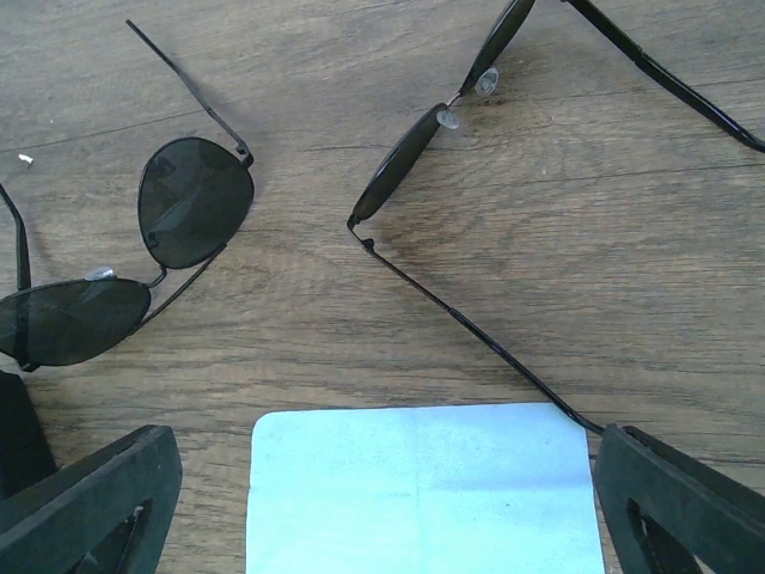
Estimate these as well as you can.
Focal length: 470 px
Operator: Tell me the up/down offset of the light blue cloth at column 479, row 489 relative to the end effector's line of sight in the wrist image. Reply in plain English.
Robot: Estimate: 0.071 m down.
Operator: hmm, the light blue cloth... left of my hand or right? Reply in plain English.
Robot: Right, I think.
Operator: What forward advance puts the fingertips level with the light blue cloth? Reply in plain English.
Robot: 0.054 m forward.
